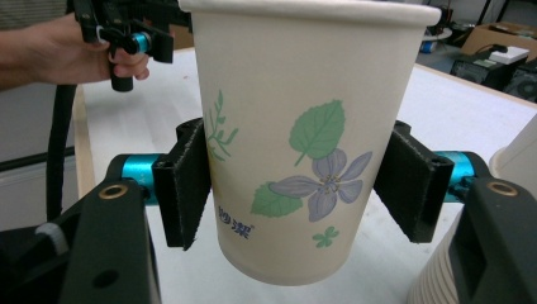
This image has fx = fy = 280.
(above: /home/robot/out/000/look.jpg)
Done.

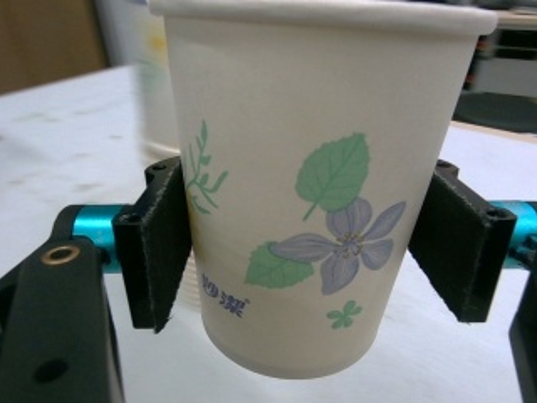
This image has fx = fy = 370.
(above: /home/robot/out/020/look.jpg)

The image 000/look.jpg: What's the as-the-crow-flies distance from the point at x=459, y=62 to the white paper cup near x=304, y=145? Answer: 1666 mm
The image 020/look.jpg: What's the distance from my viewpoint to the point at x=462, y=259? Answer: 78 mm
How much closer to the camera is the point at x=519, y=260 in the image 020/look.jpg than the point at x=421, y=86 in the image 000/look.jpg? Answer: 335 mm
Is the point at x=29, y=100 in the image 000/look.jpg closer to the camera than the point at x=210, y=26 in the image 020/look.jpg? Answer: no
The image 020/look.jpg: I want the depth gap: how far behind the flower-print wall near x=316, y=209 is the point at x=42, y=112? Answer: 440 mm
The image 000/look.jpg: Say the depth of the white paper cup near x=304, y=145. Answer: 67 mm
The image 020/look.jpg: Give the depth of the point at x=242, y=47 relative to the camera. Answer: 59 mm
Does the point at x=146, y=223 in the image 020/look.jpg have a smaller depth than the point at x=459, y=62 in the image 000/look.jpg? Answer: yes
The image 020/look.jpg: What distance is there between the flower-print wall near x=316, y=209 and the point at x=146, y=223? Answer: 33 mm
